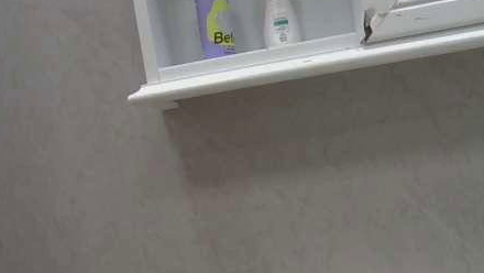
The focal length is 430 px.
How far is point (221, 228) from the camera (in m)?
0.674
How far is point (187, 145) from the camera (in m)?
0.664
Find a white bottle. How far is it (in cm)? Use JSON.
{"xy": [283, 30], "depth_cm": 56.7}
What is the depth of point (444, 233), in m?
0.629
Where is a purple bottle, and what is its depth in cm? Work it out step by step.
Position in the image: (215, 12)
Edges: (197, 14), (230, 9)
Apparent size = √((230 - 197)² + (14 - 9)²) = 33 px
Real size ≈ 4.5 cm
Distance = focal length · real size / apparent size = 430 · 4.5 / 33 = 58.6 cm
